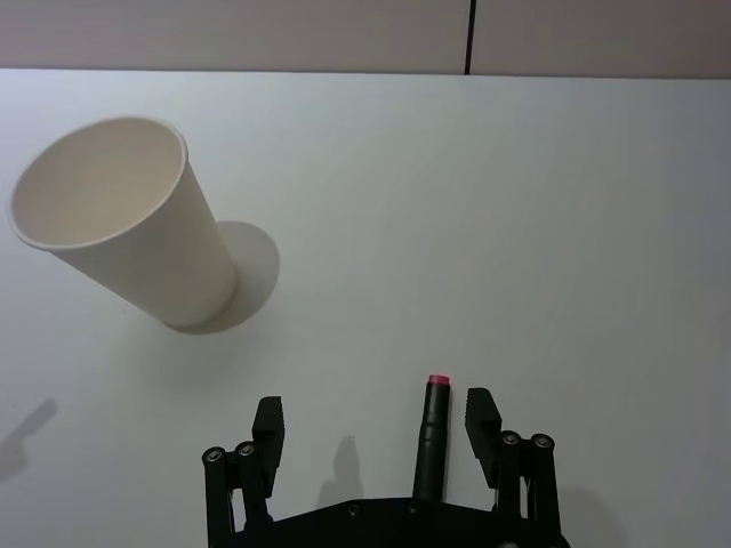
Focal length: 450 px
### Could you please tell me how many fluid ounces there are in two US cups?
There are 16 US fluid ounces in two US cups.

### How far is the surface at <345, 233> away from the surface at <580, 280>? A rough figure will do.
161 millimeters

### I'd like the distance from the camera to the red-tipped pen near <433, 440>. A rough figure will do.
234 millimeters

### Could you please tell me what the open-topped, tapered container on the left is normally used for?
It is normally used for holding drinks.

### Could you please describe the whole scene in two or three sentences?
A plain white paper-style cup stands on a pale, smooth surface, casting a soft shadow. Near the bottom of the view, a slim black pen-like object with a reddish-pink end lies between the two dark fingers of a gripper. A pale vertical surface with a thin dark line runs along the top.

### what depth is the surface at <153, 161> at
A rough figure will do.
263 millimeters

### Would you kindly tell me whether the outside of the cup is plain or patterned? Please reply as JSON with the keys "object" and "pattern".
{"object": "cup", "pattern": "plain"}

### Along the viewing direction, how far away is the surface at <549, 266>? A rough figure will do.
295 millimeters

